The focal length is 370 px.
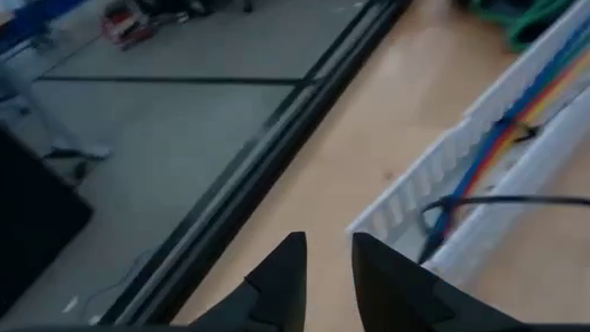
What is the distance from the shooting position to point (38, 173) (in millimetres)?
1504

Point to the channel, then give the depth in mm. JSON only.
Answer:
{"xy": [325, 274], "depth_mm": 234}

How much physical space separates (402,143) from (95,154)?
2.234 metres

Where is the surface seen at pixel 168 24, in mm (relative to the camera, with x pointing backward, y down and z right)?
(-3724, -1396, -1254)

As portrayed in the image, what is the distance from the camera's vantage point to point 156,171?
5.947 feet

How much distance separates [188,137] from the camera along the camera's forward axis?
6.408ft

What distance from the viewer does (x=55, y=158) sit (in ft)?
7.543

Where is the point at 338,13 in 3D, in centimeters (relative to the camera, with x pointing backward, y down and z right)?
(-245.7, -99.8, 28.3)

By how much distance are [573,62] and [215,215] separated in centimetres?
29.1

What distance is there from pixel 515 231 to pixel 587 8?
0.204 meters

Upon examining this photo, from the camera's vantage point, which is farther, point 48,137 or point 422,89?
point 48,137

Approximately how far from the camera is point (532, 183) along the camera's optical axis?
0.232 meters

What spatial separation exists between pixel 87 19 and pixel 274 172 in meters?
4.993

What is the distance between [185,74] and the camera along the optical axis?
260.9 cm

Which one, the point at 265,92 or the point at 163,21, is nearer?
the point at 265,92

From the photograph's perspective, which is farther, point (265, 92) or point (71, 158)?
point (71, 158)

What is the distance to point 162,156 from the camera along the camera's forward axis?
1902mm

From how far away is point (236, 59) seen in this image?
2481mm
